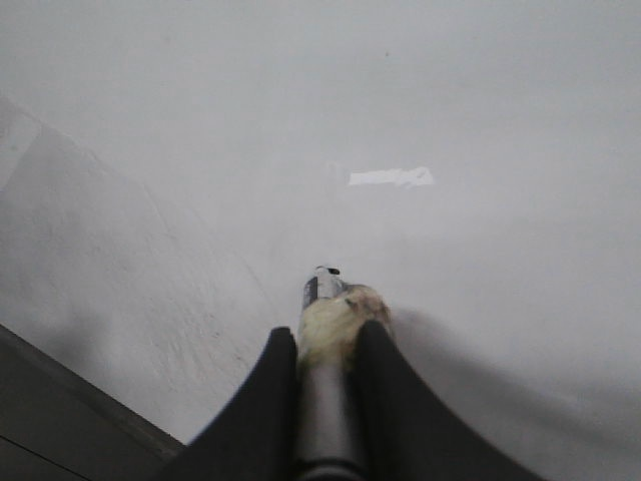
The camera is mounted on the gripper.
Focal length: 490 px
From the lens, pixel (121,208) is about 31.3 cm away.
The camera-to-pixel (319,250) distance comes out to 20.4 cm.
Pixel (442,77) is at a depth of 15.6 cm.
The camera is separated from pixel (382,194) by 17.9 cm.
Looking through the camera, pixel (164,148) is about 26.9 cm away.
